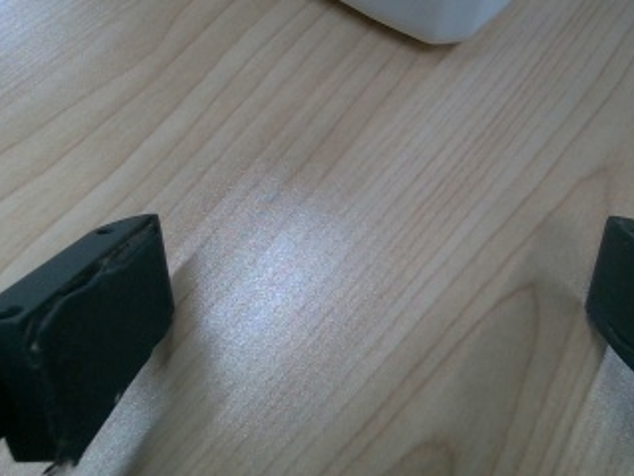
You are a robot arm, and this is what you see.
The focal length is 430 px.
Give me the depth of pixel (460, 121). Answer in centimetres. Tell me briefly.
The camera is separated from pixel (460, 121) by 12 centimetres.
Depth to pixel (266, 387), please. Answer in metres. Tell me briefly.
The depth of pixel (266, 387) is 0.09 metres.
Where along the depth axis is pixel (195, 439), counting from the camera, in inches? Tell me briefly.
Pixel (195, 439) is at a depth of 4 inches.
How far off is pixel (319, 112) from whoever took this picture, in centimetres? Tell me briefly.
Pixel (319, 112) has a depth from the camera of 12 centimetres.
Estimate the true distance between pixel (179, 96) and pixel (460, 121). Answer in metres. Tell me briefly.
The distance of pixel (179, 96) from pixel (460, 121) is about 0.08 metres.
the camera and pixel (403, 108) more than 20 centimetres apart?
no
